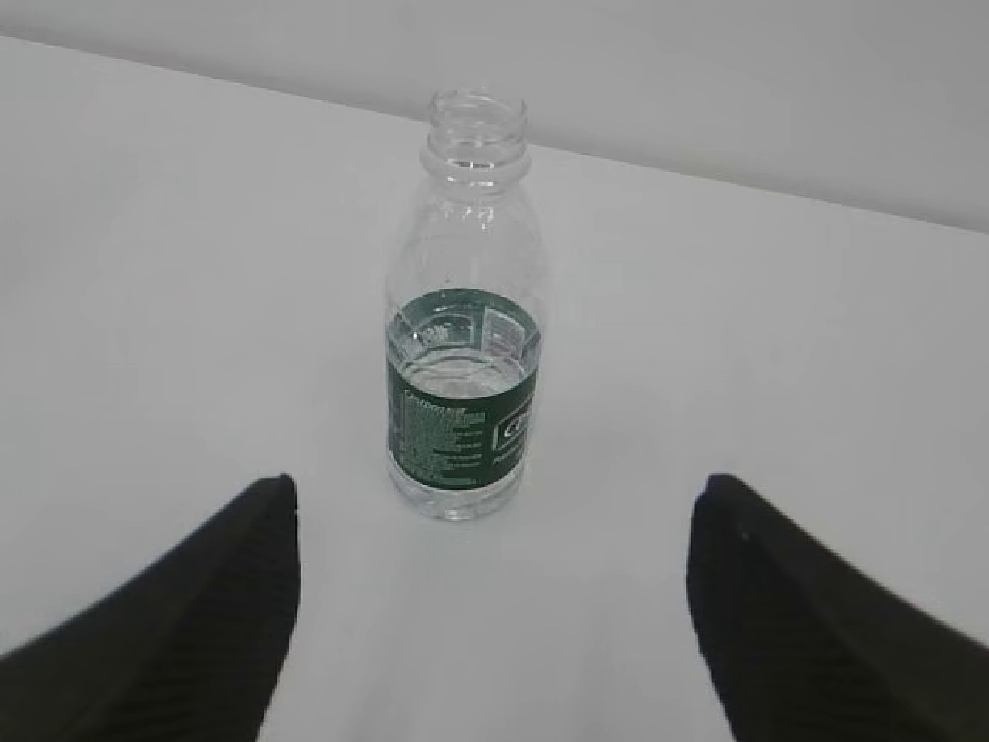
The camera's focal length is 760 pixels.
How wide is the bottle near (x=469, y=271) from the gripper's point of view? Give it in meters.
About 0.058m.
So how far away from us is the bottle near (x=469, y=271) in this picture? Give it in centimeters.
About 24.6cm.
